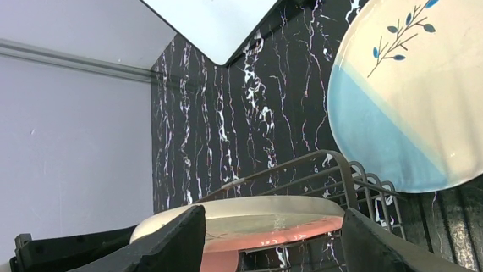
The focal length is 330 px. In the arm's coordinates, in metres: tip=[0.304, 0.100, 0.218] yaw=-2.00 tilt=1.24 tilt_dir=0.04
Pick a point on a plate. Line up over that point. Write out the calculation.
Plate: pixel (435, 88)
Spot straight below the gripper: (468, 213)
Gap right in the picture ≈ -0.008 m
Gap up in the picture ≈ 0.105 m
Picture right, in the arm's axes = (cos(yaw), sin(yaw)) = (cos(-2.00), sin(-2.00)) = (-0.416, -0.909)
Picture up, in the arm's axes = (-sin(yaw), cos(yaw)) = (0.909, -0.416)
Move = gap right * picture right + gap up * picture up = -0.008 * (-0.416, -0.909) + 0.105 * (0.909, -0.416) = (0.099, -0.036) m
Goal = tip + move = (0.304, 0.100) + (0.099, -0.036) = (0.403, 0.064) m
Distance to move = sqrt(0.099^2 + (-0.036)^2) = 0.105 m
Lined up before moving (within 0.02 m)? 0.105 >= 0.02, so no
